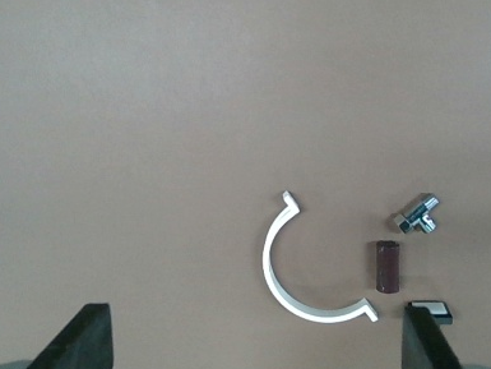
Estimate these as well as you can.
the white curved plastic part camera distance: 64.2 centimeters
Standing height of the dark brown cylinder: 1.8 centimeters
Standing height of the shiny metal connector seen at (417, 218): 1.5 centimeters
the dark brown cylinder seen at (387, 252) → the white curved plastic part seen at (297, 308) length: 13.7 centimeters
